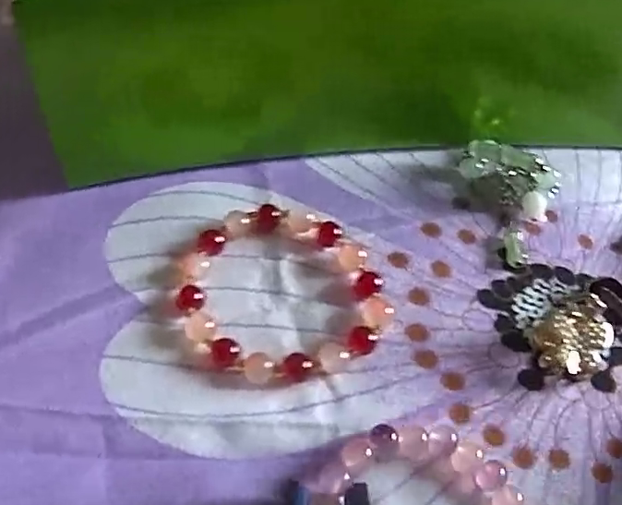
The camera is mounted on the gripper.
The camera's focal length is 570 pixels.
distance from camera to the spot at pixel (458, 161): 20.0 centimetres
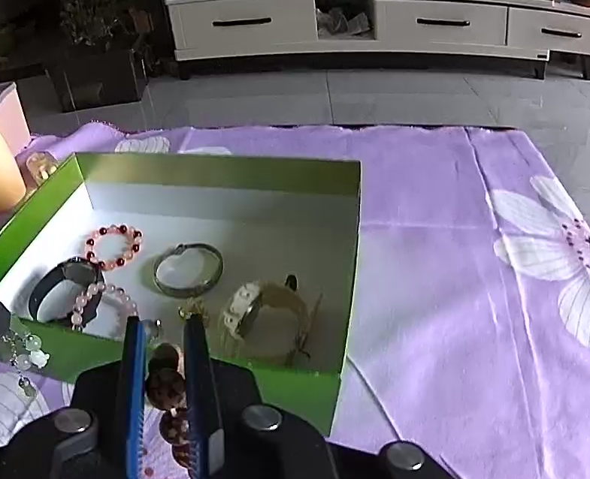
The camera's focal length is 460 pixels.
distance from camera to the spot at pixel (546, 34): 169.6 centimetres
